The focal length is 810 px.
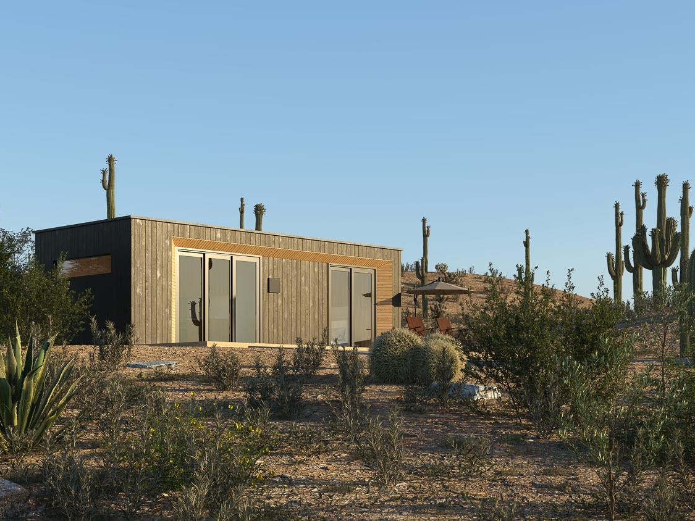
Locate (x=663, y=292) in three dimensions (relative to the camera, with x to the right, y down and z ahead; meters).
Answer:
(3.75, 0.38, 9.72)

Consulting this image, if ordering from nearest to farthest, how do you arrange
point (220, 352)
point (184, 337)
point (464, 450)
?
point (464, 450) < point (220, 352) < point (184, 337)

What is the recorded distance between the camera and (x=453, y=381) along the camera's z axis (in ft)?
33.9

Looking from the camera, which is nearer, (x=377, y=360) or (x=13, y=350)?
(x=13, y=350)

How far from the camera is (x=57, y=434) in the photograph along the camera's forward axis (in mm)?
6921

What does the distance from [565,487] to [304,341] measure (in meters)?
13.6

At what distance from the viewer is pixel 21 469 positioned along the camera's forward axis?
19.5ft

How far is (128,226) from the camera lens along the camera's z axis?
624 inches

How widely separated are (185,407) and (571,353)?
3992mm

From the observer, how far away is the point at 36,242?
1795 centimetres

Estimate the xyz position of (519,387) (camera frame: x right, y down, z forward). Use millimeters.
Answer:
(1770, 1306, 8358)

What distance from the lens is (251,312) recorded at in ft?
60.2

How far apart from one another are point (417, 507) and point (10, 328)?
9.26m

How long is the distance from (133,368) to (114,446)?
5.95 meters

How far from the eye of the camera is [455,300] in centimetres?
3921

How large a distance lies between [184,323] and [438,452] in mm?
10951

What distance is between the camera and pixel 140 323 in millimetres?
15865

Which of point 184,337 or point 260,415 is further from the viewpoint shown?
point 184,337

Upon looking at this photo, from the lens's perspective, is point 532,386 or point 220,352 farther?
point 220,352

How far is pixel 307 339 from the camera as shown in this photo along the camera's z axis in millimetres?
19601

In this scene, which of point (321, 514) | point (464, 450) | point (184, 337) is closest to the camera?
point (321, 514)

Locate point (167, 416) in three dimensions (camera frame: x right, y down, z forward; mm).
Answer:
(-1430, 1237, 6331)

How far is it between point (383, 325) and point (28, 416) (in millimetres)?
15743
